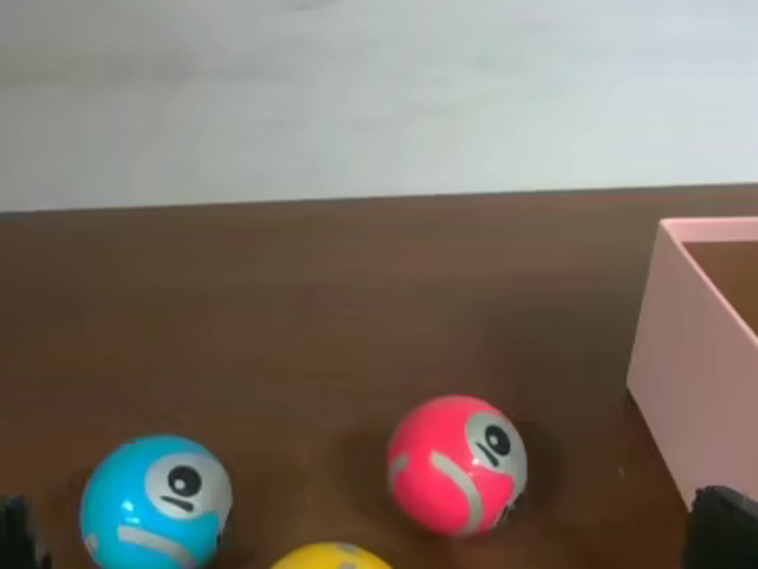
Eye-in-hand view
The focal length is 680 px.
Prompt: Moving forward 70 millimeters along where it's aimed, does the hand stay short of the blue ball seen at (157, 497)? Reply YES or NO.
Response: YES

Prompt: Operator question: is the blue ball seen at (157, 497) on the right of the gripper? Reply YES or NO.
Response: NO

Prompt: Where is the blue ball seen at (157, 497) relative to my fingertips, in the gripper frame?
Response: left 79 millimeters, down 108 millimeters, forward 120 millimeters

